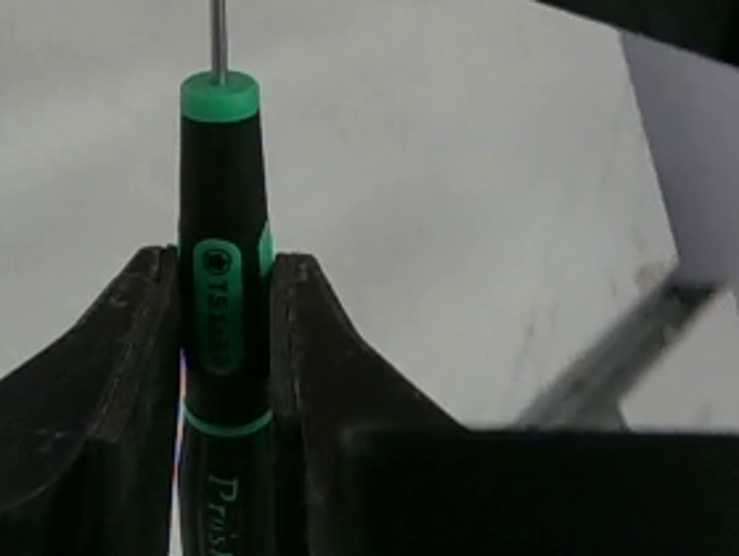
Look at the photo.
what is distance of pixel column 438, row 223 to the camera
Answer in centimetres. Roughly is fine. I'd estimate 50 centimetres.
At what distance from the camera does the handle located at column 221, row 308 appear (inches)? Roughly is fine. It's roughly 5 inches from the lens.
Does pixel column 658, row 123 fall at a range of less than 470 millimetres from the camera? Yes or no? No
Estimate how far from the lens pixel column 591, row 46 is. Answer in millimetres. Around 666 millimetres.
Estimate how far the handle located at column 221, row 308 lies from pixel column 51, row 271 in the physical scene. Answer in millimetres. About 194 millimetres apart.
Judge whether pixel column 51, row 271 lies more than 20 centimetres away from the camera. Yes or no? Yes
